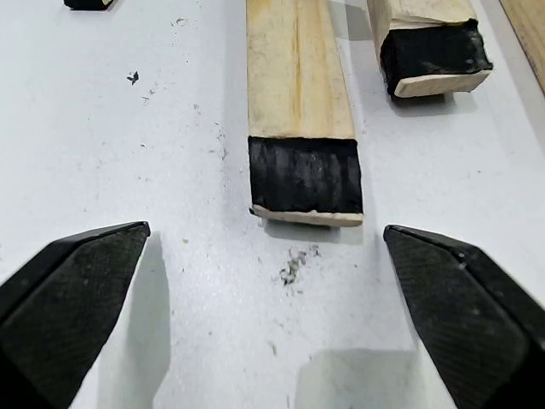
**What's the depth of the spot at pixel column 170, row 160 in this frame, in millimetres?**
~118 millimetres

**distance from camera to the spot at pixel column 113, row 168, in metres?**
~0.118 metres

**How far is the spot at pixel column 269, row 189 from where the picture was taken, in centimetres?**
~8.9 centimetres

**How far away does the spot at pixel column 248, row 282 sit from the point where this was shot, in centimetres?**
~9.7 centimetres

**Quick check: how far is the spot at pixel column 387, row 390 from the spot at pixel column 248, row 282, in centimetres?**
~5.8 centimetres

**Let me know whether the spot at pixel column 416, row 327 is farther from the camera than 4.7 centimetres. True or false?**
true

